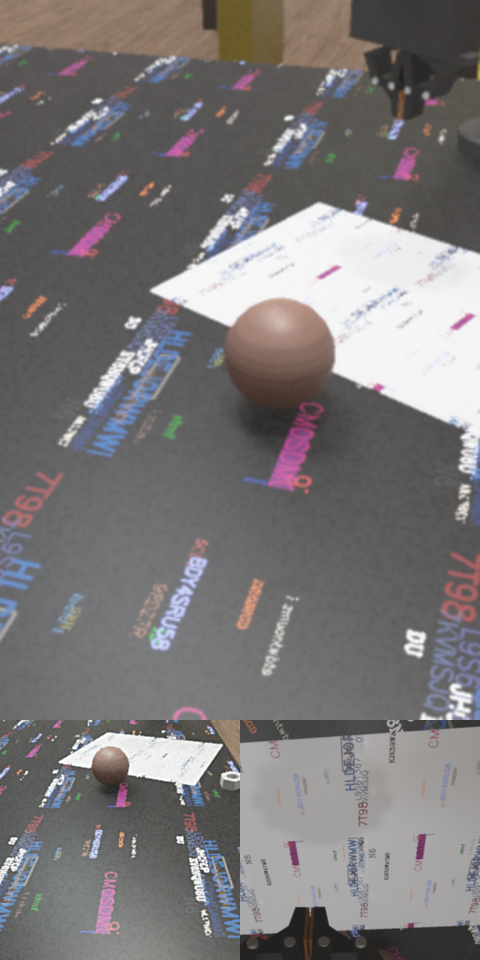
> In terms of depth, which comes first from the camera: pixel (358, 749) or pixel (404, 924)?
Pixel (358, 749).
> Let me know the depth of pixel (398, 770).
22.4 cm.
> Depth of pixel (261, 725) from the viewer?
19.8 cm.
